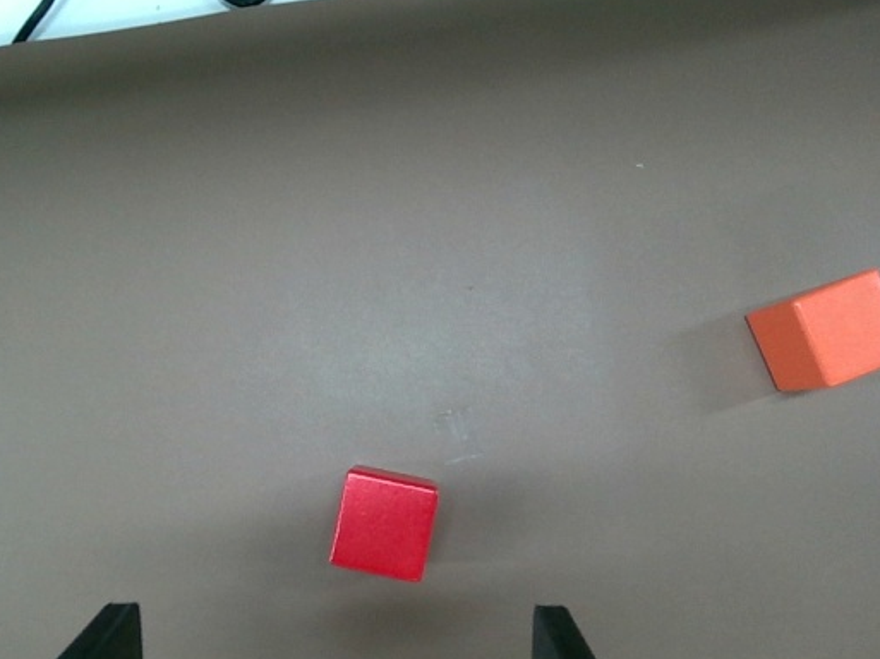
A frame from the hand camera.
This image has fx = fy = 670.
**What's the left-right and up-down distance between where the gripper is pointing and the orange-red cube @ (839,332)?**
24.8 centimetres right, then 6.6 centimetres up

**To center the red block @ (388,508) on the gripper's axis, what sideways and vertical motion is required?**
1.4 centimetres right, then 2.4 centimetres down

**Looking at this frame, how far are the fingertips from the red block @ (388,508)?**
approximately 17.6 centimetres

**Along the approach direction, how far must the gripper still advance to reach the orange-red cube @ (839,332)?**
approximately 18.5 centimetres

